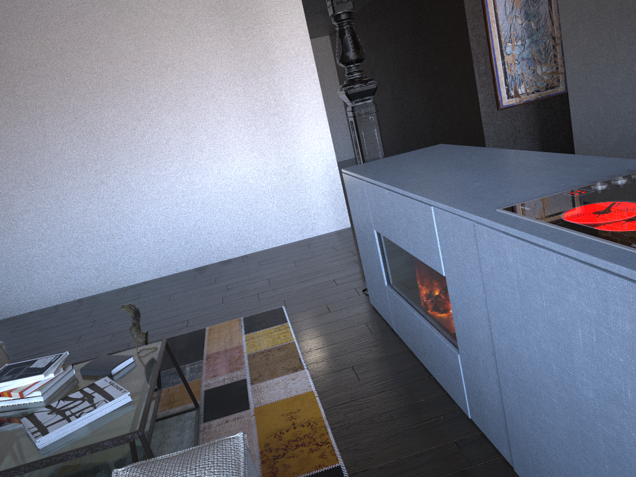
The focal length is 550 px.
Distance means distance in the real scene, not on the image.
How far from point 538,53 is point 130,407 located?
505 centimetres

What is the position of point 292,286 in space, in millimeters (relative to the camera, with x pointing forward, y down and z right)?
(4022, 321, -184)

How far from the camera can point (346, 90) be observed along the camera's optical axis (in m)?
3.19

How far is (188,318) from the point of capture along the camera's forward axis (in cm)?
384

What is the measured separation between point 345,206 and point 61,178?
258 cm

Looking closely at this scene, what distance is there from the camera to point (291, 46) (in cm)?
497

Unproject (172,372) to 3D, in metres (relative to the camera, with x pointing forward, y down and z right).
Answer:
(3.00, 0.71, -0.79)

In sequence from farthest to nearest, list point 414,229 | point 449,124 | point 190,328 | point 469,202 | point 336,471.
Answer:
point 449,124 > point 190,328 > point 414,229 > point 336,471 > point 469,202

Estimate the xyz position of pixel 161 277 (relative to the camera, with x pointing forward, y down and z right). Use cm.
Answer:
(516, 34, -147)

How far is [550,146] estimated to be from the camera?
18.4 feet

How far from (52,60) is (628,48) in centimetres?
451

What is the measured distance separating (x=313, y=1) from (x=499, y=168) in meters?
5.49

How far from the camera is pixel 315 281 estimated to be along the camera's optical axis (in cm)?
401

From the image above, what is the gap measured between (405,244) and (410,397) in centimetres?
63

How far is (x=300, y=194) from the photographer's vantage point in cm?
526

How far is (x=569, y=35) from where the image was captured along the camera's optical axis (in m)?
4.45

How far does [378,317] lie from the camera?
3112 millimetres

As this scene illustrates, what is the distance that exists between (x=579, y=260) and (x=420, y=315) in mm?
1291

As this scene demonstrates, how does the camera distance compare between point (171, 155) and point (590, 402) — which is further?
point (171, 155)

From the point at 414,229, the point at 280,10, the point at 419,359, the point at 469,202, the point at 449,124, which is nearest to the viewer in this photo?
the point at 469,202

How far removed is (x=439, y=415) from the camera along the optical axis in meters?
2.09

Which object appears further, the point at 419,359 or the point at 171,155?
the point at 171,155

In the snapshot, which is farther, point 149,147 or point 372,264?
point 149,147
